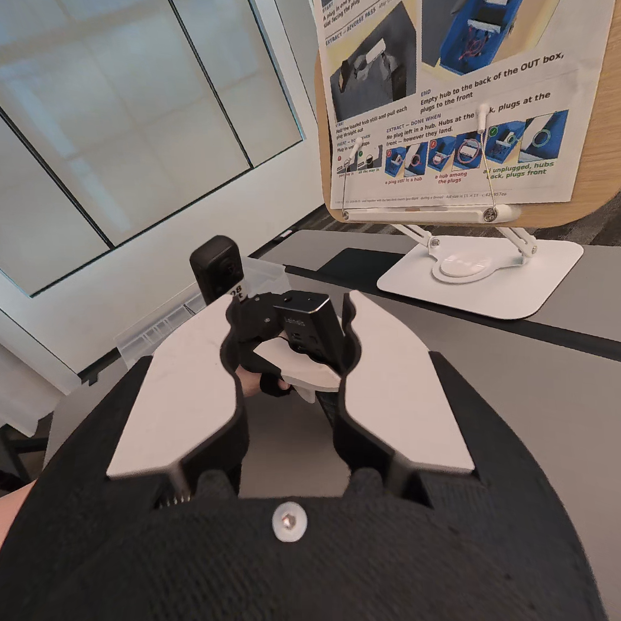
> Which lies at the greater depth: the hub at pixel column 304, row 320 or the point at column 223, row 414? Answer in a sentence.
From the camera's viewpoint, the farther of the hub at pixel column 304, row 320 and the point at column 223, row 414 is the hub at pixel column 304, row 320.
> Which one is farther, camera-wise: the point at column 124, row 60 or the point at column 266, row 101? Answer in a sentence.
In this photo, of the point at column 124, row 60 and the point at column 266, row 101, the more distant one is the point at column 266, row 101.
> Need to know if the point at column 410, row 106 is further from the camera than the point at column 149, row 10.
No.
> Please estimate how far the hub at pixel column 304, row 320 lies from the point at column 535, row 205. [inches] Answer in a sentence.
The Euclidean distance from the hub at pixel column 304, row 320 to the point at column 535, row 205 measures 8.5in.
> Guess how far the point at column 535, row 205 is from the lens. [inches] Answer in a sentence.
The z-distance from the camera to the point at column 535, row 205 is 10.3in.
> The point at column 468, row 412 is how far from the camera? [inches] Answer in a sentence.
From where the picture was taken, the point at column 468, row 412 is about 3.0in away.
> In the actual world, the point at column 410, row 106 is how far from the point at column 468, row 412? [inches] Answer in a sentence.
The Euclidean distance from the point at column 410, row 106 to the point at column 468, row 412 measures 13.7in.
